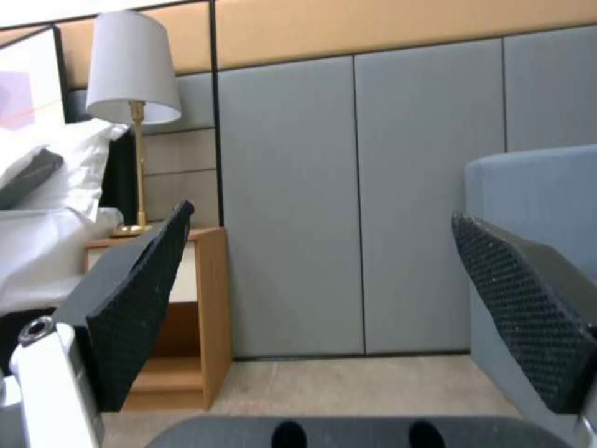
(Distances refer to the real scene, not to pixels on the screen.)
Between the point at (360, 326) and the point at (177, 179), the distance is 88.2 centimetres.
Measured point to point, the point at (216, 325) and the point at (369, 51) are 97.4 centimetres apart.
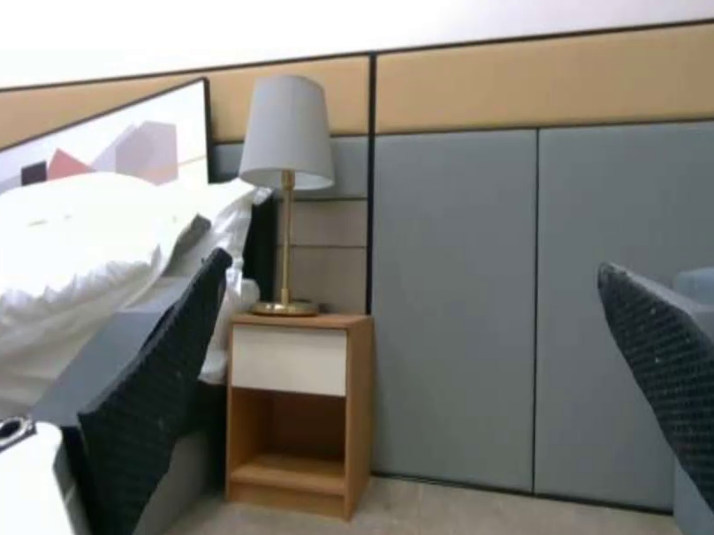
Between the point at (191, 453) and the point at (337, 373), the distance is 46.5 centimetres.
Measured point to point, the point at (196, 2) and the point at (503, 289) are 145.1 centimetres apart.
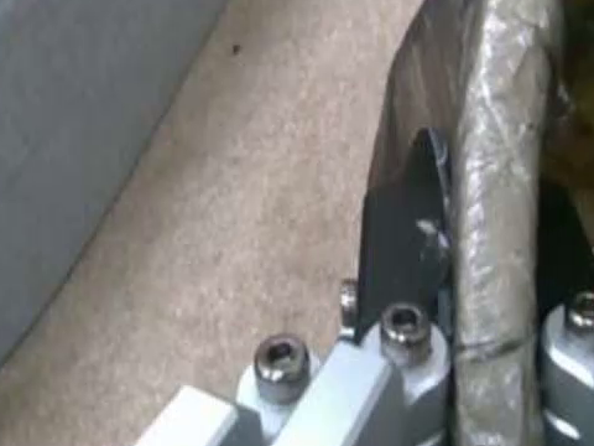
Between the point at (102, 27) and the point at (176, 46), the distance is 10.4 centimetres.
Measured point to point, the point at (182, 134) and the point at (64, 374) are 19.0 centimetres apart.
